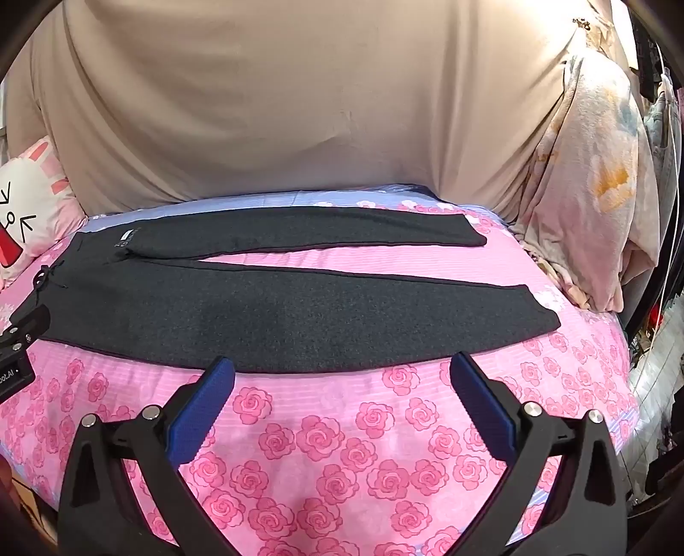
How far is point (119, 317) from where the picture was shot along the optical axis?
10.75 inches

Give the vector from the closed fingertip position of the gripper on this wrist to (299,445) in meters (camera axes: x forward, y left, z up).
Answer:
(0.073, 0.036, -0.111)

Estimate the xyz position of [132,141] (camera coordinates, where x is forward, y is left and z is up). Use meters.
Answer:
(0.428, 0.502, 0.337)

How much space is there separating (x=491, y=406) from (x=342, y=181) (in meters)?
0.63

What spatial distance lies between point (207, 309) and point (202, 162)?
399 mm

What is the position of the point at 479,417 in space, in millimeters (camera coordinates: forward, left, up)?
(79, -52, -51)

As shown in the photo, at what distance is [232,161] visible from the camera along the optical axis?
52.6 cm

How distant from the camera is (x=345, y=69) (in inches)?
16.01

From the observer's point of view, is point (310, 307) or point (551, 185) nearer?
point (310, 307)

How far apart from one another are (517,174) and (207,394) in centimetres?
72.4

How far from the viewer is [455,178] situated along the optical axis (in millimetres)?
555

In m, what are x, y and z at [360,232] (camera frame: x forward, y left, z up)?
(0.469, -0.038, 0.087)

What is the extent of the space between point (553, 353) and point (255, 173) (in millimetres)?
677

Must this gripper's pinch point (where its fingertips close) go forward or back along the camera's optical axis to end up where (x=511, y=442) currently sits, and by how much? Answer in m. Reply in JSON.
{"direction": "back", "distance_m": 0.073}

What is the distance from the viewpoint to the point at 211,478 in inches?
6.44

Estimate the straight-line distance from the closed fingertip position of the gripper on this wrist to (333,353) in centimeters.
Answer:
15.0

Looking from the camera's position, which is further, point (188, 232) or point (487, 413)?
point (188, 232)

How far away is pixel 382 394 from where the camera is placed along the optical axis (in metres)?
0.24

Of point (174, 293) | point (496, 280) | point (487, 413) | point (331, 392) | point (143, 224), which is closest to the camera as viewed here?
point (487, 413)

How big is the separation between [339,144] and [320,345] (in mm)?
454

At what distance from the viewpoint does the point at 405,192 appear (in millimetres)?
650

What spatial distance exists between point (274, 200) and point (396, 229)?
0.977ft

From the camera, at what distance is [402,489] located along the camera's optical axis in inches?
6.70

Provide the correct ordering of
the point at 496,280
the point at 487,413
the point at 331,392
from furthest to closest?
the point at 496,280, the point at 331,392, the point at 487,413

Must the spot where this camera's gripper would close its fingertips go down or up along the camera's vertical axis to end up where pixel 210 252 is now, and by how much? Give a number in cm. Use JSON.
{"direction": "up", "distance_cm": 8.4}

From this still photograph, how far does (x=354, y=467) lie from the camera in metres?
0.19

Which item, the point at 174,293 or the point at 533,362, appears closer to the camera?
the point at 533,362
